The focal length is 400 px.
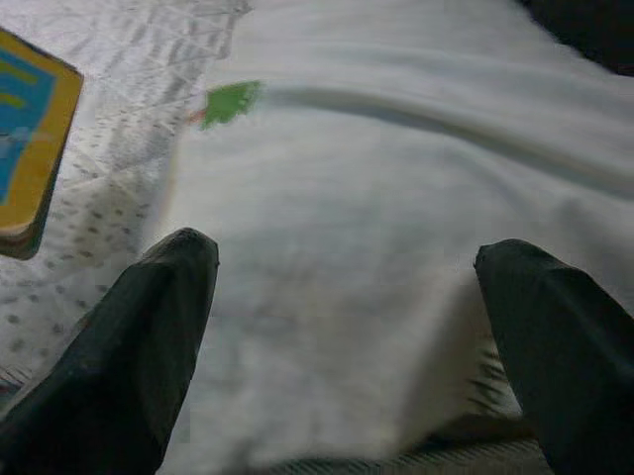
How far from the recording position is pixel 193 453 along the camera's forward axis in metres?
0.206

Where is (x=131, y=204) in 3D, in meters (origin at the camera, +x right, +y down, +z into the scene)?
(-0.165, -0.026, 0.358)

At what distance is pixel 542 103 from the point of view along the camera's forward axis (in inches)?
7.72

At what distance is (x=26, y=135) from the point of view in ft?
0.828

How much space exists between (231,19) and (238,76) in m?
0.634

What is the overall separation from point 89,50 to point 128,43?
0.064m

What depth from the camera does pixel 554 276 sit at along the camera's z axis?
75 mm

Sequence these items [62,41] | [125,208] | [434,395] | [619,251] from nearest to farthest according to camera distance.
[619,251], [434,395], [125,208], [62,41]

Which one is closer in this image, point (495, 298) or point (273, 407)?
point (495, 298)

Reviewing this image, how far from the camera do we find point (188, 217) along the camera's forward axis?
20.7 cm

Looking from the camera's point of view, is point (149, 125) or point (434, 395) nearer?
point (434, 395)

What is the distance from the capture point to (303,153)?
0.662ft

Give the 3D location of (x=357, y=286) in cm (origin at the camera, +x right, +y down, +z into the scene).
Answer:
(1.9, 2.5, 18.6)

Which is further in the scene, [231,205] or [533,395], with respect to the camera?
[231,205]

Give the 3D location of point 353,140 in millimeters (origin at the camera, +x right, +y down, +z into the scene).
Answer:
(18, -46, 199)

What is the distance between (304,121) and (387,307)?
104 millimetres

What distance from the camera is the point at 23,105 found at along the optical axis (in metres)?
0.258

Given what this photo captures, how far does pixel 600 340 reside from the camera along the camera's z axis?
0.062 m

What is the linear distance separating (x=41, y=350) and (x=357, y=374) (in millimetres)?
197

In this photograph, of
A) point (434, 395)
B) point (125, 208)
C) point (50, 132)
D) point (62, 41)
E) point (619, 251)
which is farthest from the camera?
point (62, 41)

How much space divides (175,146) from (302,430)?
0.173 metres

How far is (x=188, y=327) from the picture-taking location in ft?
0.266

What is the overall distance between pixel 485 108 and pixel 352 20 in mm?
131
